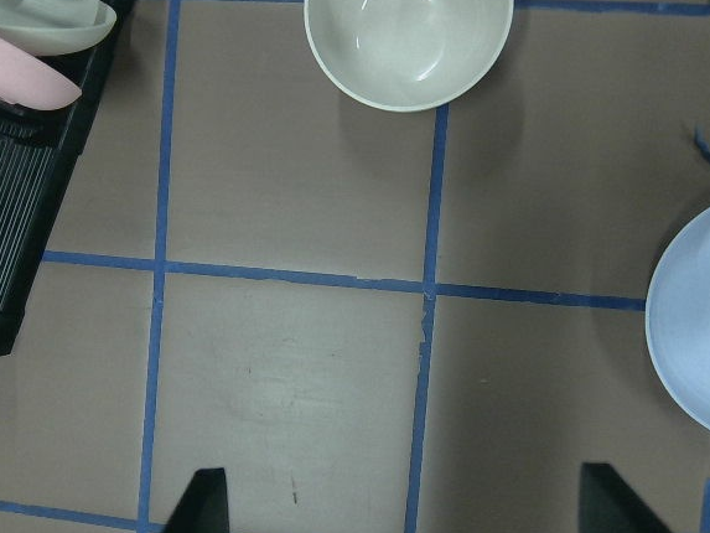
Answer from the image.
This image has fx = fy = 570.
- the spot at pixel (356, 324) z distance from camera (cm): 49.2
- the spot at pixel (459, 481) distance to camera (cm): 48.7
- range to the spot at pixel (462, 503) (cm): 48.7
